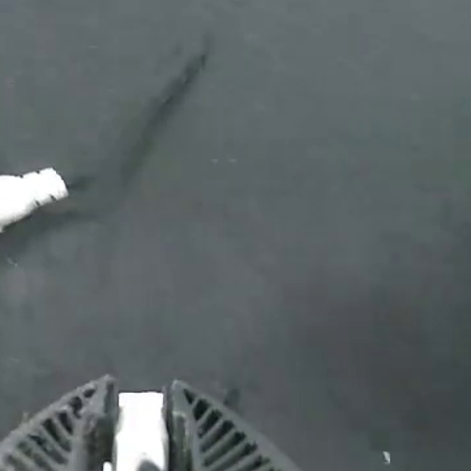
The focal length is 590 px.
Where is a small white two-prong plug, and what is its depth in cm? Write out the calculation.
Position in the image: (136, 450)
Opposite edges: (112, 450), (167, 450)
Span in the image = 167 − 112 = 55 px
Physical span ≈ 1.1 cm
Depth = focal length × physical span ÷ span in the image = 590 × 1.1 ÷ 55 = 11.8 cm
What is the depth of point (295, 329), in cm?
24.8
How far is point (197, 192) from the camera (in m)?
0.270
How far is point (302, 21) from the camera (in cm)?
29.9
